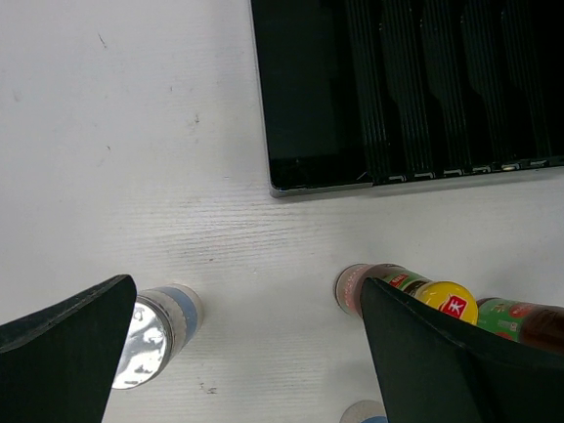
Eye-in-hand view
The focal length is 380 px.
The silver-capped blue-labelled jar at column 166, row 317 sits 0.124 metres from the gripper's fingertips.
